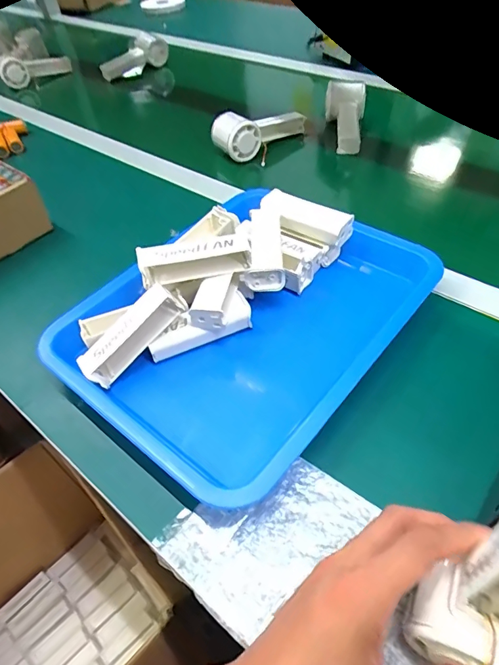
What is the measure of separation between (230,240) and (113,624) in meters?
0.826

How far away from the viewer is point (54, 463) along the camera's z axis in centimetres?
76.1

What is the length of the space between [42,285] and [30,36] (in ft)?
3.086

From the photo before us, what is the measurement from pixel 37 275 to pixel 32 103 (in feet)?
2.367

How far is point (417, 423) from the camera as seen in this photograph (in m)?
0.384

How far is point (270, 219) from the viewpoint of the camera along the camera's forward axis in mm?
476

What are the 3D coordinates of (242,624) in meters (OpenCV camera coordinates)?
(-0.004, 0.182, 0.275)

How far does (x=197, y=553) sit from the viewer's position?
30.3 centimetres

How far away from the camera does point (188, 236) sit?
45.3cm

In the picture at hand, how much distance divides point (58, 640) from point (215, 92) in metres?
1.499

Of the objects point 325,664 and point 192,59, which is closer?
point 325,664

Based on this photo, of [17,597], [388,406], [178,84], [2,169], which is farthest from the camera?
[178,84]

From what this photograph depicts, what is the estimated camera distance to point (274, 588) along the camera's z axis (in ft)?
0.940

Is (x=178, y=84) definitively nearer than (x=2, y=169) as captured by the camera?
No

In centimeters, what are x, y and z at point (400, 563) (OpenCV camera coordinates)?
(7.7, 11.7, 22.4)

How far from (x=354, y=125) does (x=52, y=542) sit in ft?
3.075

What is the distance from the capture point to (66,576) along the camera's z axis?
905 millimetres

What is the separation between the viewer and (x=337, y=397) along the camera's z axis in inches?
13.49

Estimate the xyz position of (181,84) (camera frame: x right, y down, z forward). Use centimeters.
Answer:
(-19.1, -69.7, 123.9)

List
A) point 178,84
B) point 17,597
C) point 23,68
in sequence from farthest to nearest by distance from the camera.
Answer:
point 178,84 > point 23,68 > point 17,597

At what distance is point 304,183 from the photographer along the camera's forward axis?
1.177 meters

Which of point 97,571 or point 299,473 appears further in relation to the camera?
point 97,571

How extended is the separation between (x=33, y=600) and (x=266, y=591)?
0.828 m
